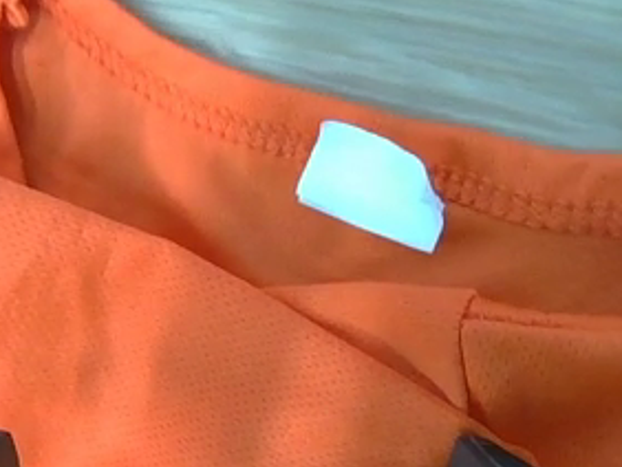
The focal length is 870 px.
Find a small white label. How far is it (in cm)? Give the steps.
Position in the image: (360, 181)
Edges: (310, 158), (441, 210)
Apparent span = √((441 - 310)² + (210 - 158)²) = 141 px
True span ≈ 2.5 cm
Depth = focal length · true span / apparent span = 870 · 2.5 / 141 = 15.4 cm
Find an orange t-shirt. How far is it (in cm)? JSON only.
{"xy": [51, 236], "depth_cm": 15.7}
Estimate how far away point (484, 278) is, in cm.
14.1
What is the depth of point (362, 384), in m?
0.141
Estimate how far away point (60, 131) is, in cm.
17.6
